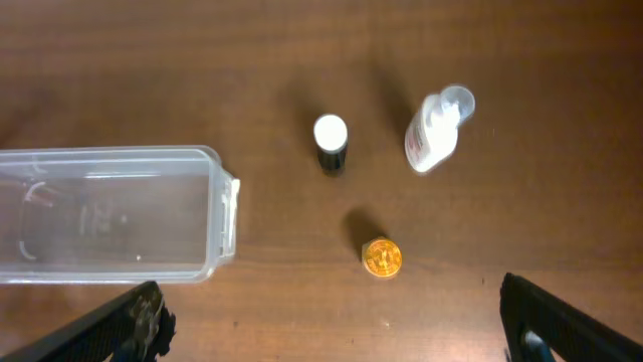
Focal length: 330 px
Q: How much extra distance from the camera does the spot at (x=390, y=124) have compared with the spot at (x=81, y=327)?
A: 35.6 cm
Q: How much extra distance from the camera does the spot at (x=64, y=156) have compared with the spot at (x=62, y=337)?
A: 27.4 cm
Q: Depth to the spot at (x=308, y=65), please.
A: 44.5 cm
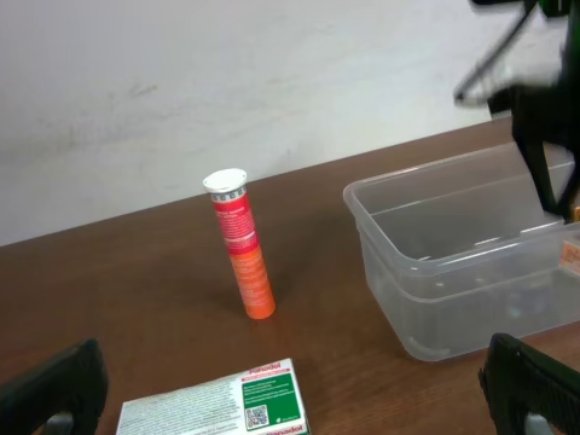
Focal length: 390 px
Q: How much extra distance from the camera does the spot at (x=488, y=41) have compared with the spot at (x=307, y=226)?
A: 13.8 cm
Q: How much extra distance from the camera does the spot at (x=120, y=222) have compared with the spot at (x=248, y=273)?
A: 26.2 cm
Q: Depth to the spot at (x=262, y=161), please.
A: 63.7 cm
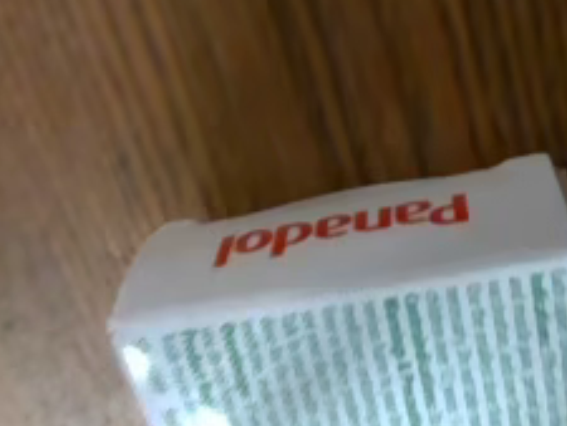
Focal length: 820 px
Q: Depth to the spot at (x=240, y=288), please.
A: 8.7 cm
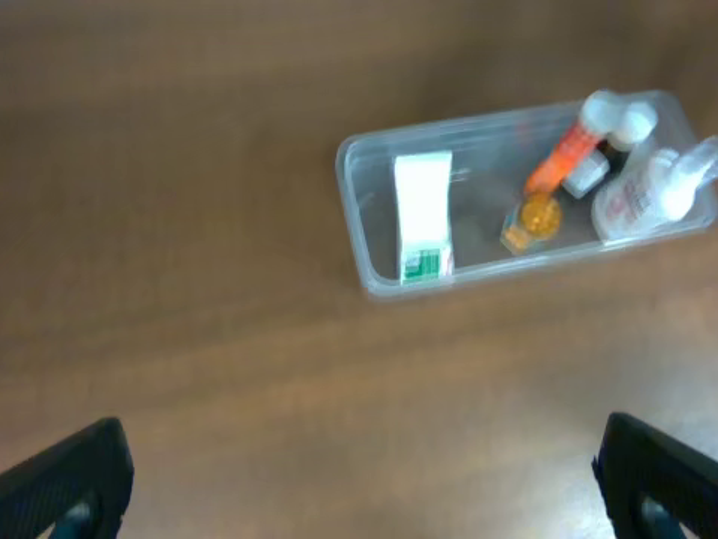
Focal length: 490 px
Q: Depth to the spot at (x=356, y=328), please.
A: 46.6 cm
